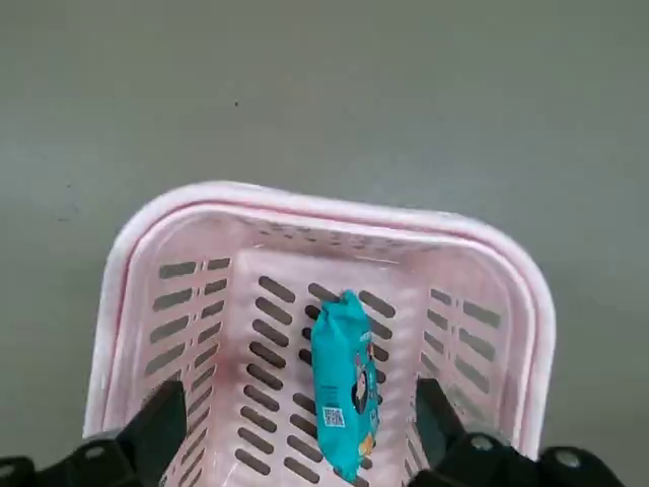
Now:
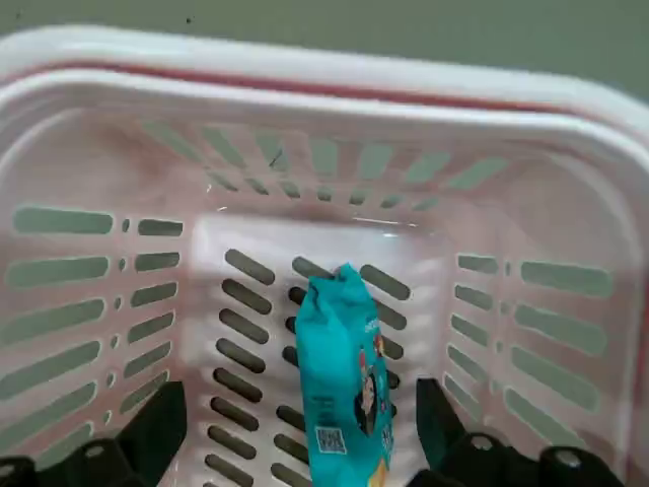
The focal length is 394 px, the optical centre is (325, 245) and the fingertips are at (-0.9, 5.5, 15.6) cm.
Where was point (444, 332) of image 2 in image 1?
[419, 343]
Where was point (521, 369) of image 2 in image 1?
[460, 371]
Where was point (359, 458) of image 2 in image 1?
[353, 430]
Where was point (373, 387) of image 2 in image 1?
[365, 380]
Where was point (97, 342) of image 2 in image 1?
[184, 343]
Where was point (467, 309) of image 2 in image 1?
[434, 328]
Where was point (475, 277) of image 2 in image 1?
[439, 305]
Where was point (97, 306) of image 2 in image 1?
[185, 320]
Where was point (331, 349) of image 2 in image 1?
[335, 352]
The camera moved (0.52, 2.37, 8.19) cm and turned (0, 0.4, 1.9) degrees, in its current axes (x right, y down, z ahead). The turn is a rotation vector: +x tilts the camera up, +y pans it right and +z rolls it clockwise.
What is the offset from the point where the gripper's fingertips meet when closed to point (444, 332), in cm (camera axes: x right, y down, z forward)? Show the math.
Same point in image 1: (419, 343)
Lens distortion: small
With the camera's turn undone = (419, 343) rotated by (0, -0.4, -1.9) degrees = (419, 340)
Parallax in x = 419 - 444 = -25 px
Pixels from centre = 419 - 325 = 94 px
Depth = (focal length × move right - pixels from centre × move ahead) / parallax = (394 × 0.52 - 94 × 8.19) / (-25) = (204.88 - 769.86) / (-25) = -564.98 / (-25) = 22.6 cm
Right of the camera = (x - centre x) × depth / focal length = (444 - 325) × 22.6 / 394 = 6.8 cm
Down from the camera = (y - centre y) × depth / focal length = (332 - 245) × 22.6 / 394 = 5.0 cm
Offset = (right, down, depth) - fingertips = (6.8, 5.0, 22.6) - (-0.9, 5.5, 15.6) = (7.7, -0.5, 7.0) cm
Would closing now pinch that exact spot? no
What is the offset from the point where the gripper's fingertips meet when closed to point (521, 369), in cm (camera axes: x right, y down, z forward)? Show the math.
Same point in image 1: (460, 371)
Lens distortion: small
With the camera's turn undone = (460, 371) rotated by (0, -0.4, -1.9) degrees = (461, 366)
Parallax in x = 461 - 521 = -60 px
Pixels from centre = 461 - 325 = 136 px
Depth = (focal length × move right - pixels from centre × move ahead) / parallax = (394 × 0.52 - 136 × 8.19) / (-60) = (204.88 - 1113.84) / (-60) = -908.96 / (-60) = 15.1 cm
Right of the camera = (x - centre x) × depth / focal length = (521 - 325) × 15.1 / 394 = 7.5 cm
Down from the camera = (y - centre y) × depth / focal length = (369 - 245) × 15.1 / 394 = 4.8 cm
Offset = (right, down, depth) - fingertips = (7.5, 4.8, 15.1) - (-0.9, 5.5, 15.6) = (8.4, -0.7, -0.5) cm
Would closing now pinch that exact spot? no
